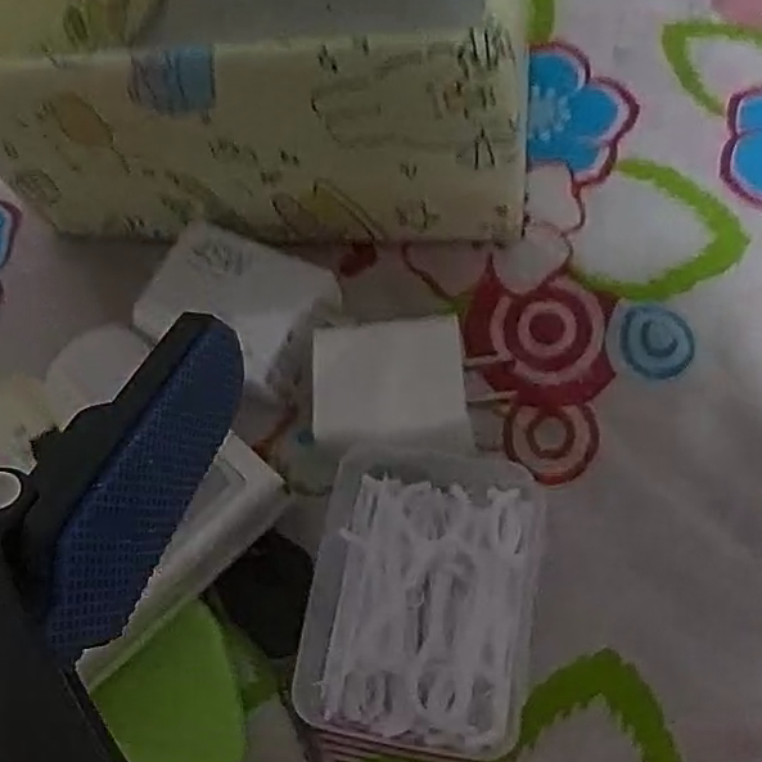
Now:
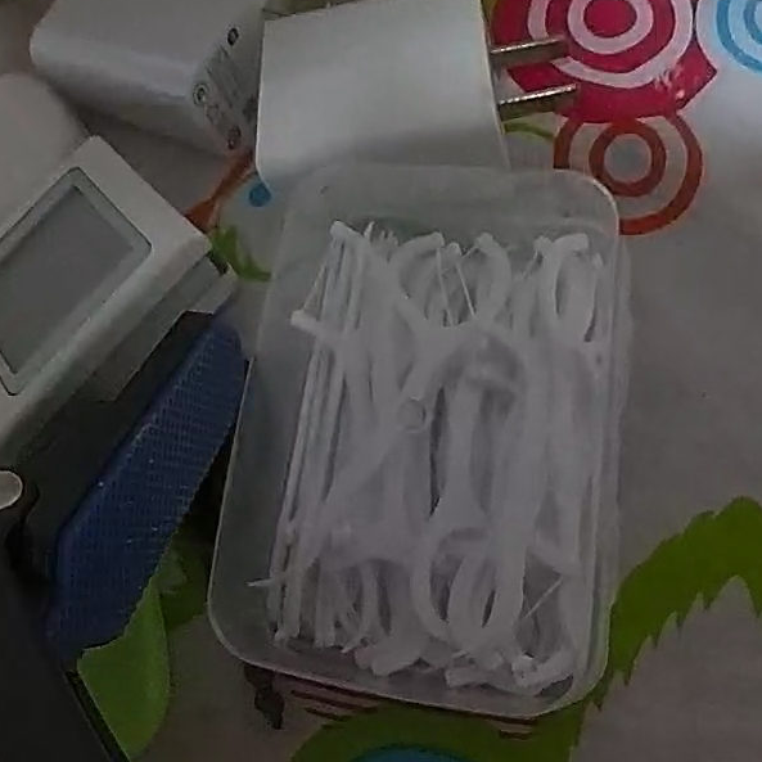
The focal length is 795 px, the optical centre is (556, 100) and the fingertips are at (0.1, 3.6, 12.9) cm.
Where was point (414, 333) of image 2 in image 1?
[411, 544]
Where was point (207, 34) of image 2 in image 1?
[272, 334]
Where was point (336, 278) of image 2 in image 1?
[364, 508]
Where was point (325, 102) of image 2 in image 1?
[358, 400]
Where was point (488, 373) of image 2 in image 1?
[455, 569]
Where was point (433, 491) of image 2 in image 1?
[420, 636]
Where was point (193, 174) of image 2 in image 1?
[259, 417]
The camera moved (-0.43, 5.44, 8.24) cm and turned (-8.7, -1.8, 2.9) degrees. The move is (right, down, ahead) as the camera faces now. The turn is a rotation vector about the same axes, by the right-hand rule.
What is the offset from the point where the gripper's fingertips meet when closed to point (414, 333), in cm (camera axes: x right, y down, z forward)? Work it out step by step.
Same point in image 1: (411, 544)
Lens distortion: too large to triangulate
Depth by eye ~ 12.9 cm
Right of the camera ~ -2.4 cm
Down from the camera ~ 3.9 cm
From the fingertips = (right, down, depth) - fingertips = (-2.4, 3.9, 12.9) - (0.1, 3.6, 12.9) = (-2.5, 0.3, 0.0) cm
Between the fingers? maybe
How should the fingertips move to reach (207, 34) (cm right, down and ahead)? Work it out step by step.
Same point in image 1: (272, 334)
Lens distortion: too large to triangulate
Depth by eye ~ 15.2 cm
Right of the camera ~ -7.2 cm
Down from the camera ~ -1.4 cm
From the fingertips = (right, down, depth) - fingertips = (-7.2, -1.4, 15.2) - (0.1, 3.6, 12.9) = (-7.3, -5.0, 2.3) cm
Between the fingers? no
